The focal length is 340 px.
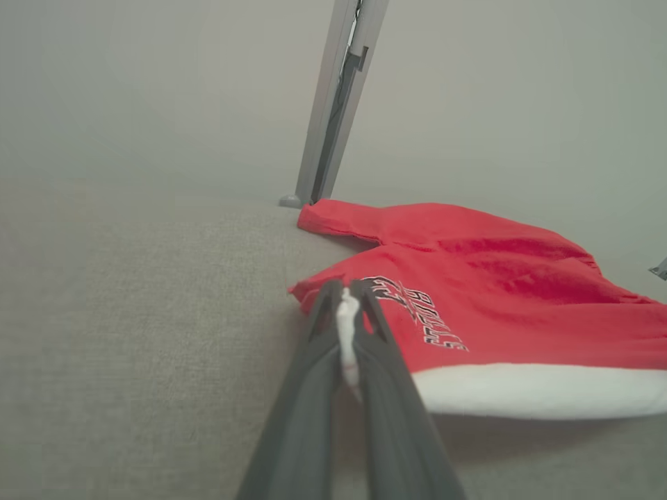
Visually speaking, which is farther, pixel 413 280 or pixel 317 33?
pixel 317 33

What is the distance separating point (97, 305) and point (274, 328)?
0.322 feet

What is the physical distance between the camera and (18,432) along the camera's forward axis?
135 millimetres

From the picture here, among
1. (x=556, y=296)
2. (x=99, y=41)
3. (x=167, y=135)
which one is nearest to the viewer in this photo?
(x=556, y=296)

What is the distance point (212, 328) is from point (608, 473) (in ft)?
0.83

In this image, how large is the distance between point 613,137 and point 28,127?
3.344 feet

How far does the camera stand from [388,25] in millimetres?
508

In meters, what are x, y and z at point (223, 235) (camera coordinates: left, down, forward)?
(0.088, -0.011, 0.280)

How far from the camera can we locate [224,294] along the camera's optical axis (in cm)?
22.3

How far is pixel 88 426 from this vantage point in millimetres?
143

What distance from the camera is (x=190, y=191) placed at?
609 millimetres

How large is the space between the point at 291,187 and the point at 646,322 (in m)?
0.54

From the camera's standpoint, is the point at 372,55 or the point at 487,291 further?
the point at 372,55

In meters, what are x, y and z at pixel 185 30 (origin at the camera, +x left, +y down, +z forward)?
(0.198, -0.294, 0.471)

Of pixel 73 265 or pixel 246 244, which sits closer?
pixel 73 265

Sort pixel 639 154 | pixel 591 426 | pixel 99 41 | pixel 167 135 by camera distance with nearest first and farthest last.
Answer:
pixel 591 426, pixel 99 41, pixel 167 135, pixel 639 154

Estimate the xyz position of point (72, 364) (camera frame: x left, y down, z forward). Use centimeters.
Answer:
(12.4, 5.5, 16.3)

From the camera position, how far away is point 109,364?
0.549ft

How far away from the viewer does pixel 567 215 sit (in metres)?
0.76

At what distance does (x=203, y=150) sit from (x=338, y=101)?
0.770 feet

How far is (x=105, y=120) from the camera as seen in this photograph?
522mm

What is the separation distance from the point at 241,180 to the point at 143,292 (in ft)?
1.42

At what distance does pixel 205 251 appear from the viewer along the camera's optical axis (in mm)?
256
